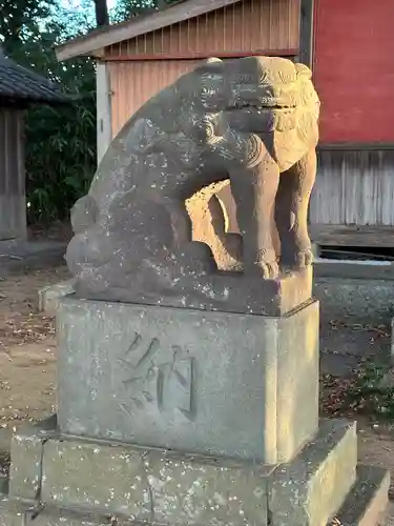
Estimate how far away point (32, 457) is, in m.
3.477
